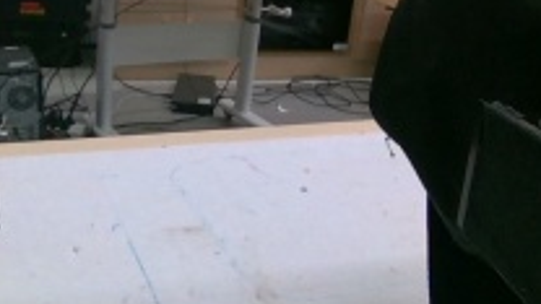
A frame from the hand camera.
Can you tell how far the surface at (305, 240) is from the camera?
about 0.37 m
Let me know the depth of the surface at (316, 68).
about 3.14 m
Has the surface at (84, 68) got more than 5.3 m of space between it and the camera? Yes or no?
no
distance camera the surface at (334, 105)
about 2.78 m
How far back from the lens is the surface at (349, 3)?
about 3.11 m
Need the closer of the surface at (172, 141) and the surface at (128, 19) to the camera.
the surface at (172, 141)
